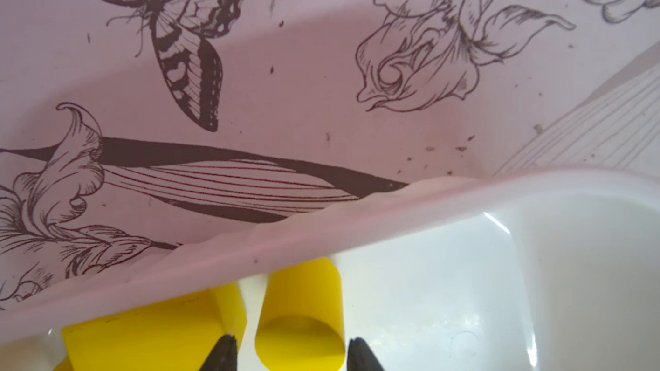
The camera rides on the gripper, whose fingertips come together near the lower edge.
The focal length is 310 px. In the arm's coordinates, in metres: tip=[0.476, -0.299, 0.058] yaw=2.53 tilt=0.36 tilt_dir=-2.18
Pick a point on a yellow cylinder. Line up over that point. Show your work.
Yellow cylinder: at (300, 340)
Where the gripper would land: (294, 340)
Error right in the picture ≈ 0.003 m
Error up in the picture ≈ 0.000 m
Picture right, in the arm's axes = (cos(yaw), sin(yaw)) = (cos(2.53), sin(2.53)) = (-0.819, 0.574)
Picture up, in the arm's axes = (-sin(yaw), cos(yaw)) = (-0.574, -0.819)
Move = error right · picture right + error up · picture up = 0.003 · (-0.819, 0.574) + 0.000 · (-0.574, -0.819) = (-0.002, 0.002) m
New position = tip + move = (0.476, -0.299) + (-0.002, 0.002) = (0.474, -0.297) m
Length of the move = √((-0.002)² + 0.002²) = 0.003 m
Lined up before the move (within 0.02 m)? 0.003 < 0.02, so yes
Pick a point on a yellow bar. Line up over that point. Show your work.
Yellow bar: at (142, 351)
Where the gripper would land: (294, 340)
Error right in the picture ≈ -0.052 m
Error up in the picture ≈ -0.007 m
Picture right, in the arm's axes = (cos(yaw), sin(yaw)) = (cos(2.53), sin(2.53)) = (-0.819, 0.574)
Picture up, in the arm's axes = (-sin(yaw), cos(yaw)) = (-0.574, -0.819)
Move = error right · picture right + error up · picture up = -0.052 · (-0.819, 0.574) + (-0.007) · (-0.574, -0.819) = (0.047, -0.024) m
New position = tip + move = (0.476, -0.299) + (0.047, -0.024) = (0.523, -0.323) m
Length of the move = √(0.047² + (-0.024)²) = 0.053 m
Lined up before the move (within 0.02 m)? 0.053 ≥ 0.02, so no
